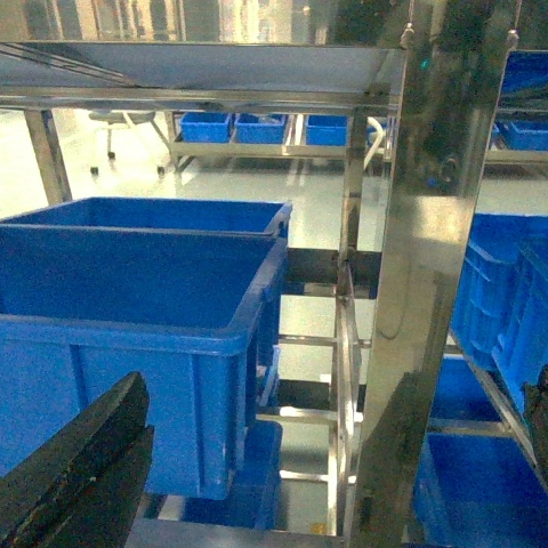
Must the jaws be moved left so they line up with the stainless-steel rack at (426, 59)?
No

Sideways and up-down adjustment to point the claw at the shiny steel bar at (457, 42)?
4.9 centimeters to the right / 6.2 centimeters up

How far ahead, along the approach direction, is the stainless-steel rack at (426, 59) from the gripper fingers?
11.6 centimeters

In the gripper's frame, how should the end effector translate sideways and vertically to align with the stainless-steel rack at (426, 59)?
3.9 centimeters to the right / 5.6 centimeters up

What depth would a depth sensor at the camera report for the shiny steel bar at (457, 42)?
16.9 centimeters

